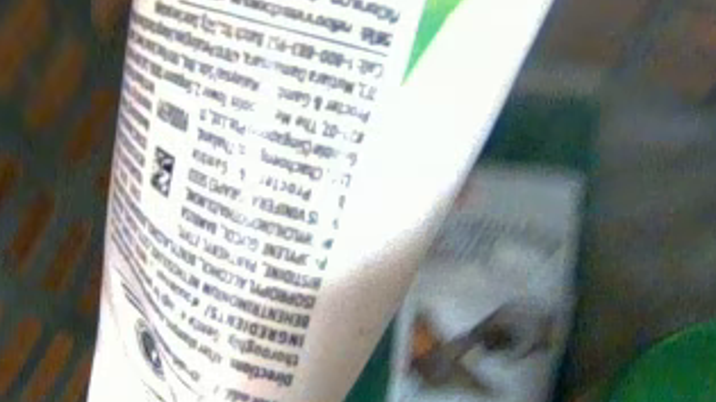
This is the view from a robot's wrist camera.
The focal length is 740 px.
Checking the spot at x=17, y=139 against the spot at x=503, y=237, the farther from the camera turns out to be the spot at x=503, y=237.
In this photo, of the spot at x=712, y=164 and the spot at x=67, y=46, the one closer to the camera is the spot at x=67, y=46.
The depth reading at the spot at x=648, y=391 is 196 mm.
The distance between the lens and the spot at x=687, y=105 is 298 mm.
